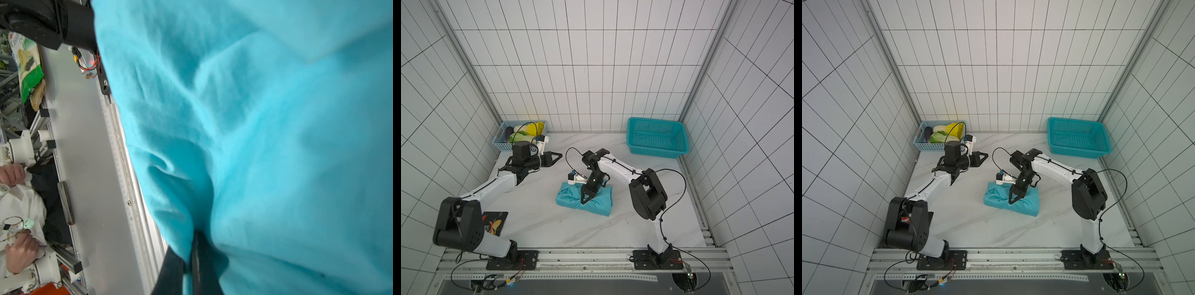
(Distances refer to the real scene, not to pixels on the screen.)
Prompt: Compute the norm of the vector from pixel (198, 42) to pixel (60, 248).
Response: around 0.942 m

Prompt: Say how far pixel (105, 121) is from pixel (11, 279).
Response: around 0.825 m

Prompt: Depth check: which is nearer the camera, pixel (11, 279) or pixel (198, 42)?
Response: pixel (198, 42)

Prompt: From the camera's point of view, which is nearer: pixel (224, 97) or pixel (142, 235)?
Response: pixel (224, 97)

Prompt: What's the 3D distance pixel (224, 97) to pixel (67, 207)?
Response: around 0.708 m

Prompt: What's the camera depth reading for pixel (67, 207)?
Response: around 0.552 m

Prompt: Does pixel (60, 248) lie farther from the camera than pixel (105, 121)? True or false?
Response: true

